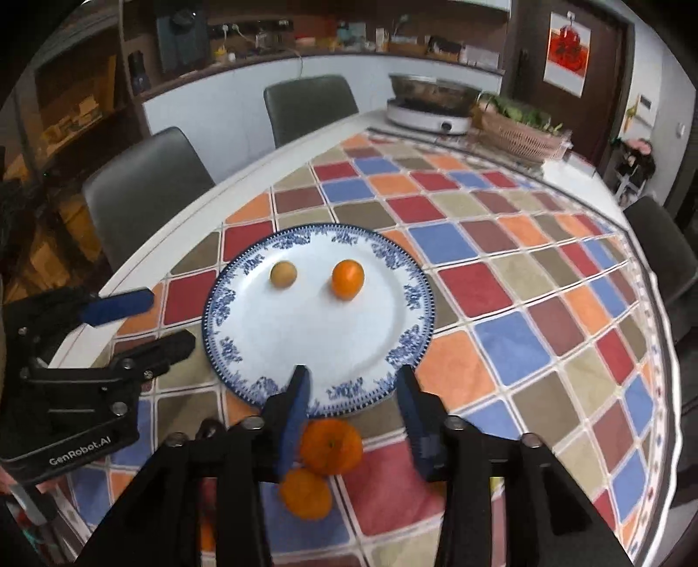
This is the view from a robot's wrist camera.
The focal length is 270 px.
When you look at this photo, can you tell me which of the two, the bench seen at (244, 175) or the blue-rimmed plate seen at (410, 297), is positioned farther away from the camera that took it? Answer: the bench
How much extra depth does the basket seen at (519, 135) have over the checked cloth seen at (502, 271)? Measure in inches. No need to be exact. Answer: 6 inches
how much deeper in the frame is point (207, 187) than point (436, 172)
Measure in inches. No need to be exact. Answer: 10 inches
The cooker seen at (430, 116) is how far from point (436, 172)? Measure in inches. No need to be exact. Answer: 10 inches
Which sits in front relative to the camera, point (163, 108) or point (434, 458)? Answer: point (434, 458)
For this photo, is point (554, 142) or point (578, 229) closer to the camera? Answer: point (578, 229)
Looking at this photo, what's the depth of the cooker seen at (430, 116)? Measure in inches. No need to be exact. Answer: 21 inches
